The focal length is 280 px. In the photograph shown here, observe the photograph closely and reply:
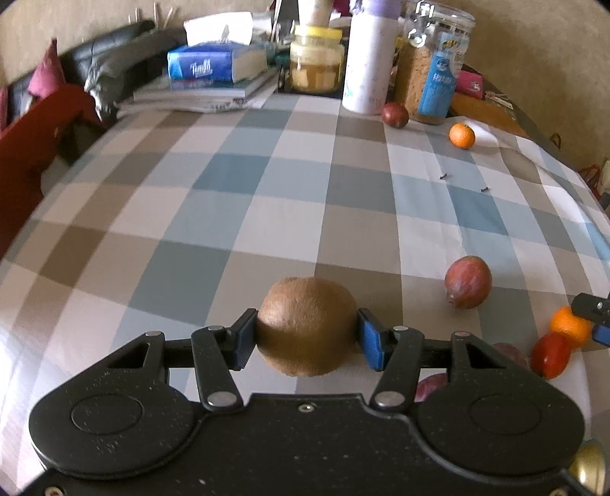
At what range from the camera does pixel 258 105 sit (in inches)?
14.86

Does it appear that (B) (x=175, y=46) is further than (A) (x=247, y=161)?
Yes

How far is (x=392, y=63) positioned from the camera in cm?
32.6

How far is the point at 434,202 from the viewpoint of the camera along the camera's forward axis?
0.847 feet

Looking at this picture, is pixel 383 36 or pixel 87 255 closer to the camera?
pixel 87 255

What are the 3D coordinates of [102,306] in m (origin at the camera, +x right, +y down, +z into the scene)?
(-0.153, 0.043, 0.170)

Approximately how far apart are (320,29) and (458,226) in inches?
13.74

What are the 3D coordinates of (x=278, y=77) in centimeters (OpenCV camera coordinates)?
(-5.3, -31.4, 45.3)

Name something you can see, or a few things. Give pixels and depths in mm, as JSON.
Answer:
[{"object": "checked tablecloth", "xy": [228, 198], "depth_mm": 245}, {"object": "brown kiwi", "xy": [307, 326], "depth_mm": 118}]

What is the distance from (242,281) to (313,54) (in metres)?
0.366

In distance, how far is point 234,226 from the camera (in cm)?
22.4

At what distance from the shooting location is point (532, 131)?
46.7 cm

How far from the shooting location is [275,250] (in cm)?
21.1

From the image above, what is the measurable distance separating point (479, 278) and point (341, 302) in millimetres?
107

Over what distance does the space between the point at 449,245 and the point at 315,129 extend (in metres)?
0.216

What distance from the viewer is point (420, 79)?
0.324m

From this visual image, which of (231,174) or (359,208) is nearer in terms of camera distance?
(359,208)

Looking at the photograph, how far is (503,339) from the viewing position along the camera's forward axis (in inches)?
6.63
